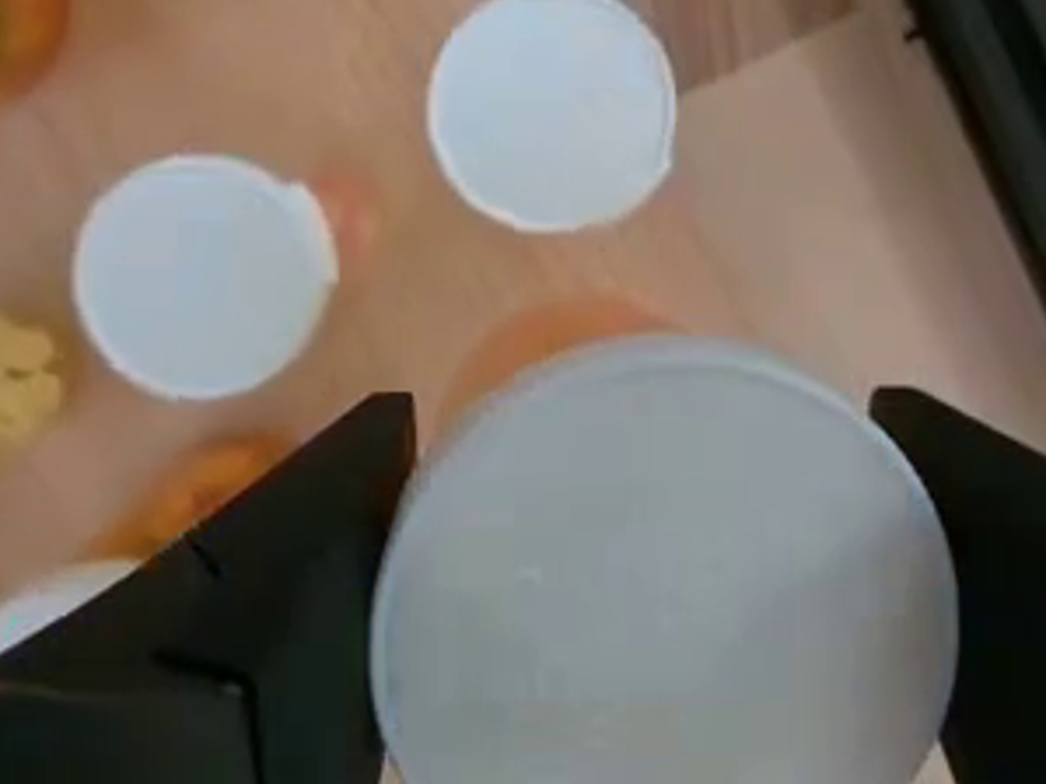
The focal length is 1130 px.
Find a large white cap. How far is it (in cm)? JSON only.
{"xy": [666, 631], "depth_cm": 8.1}
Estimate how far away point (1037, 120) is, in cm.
21.3
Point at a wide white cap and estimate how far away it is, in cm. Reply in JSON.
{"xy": [550, 78], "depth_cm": 12.1}
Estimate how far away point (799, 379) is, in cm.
8.1
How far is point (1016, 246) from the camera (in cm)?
23.1
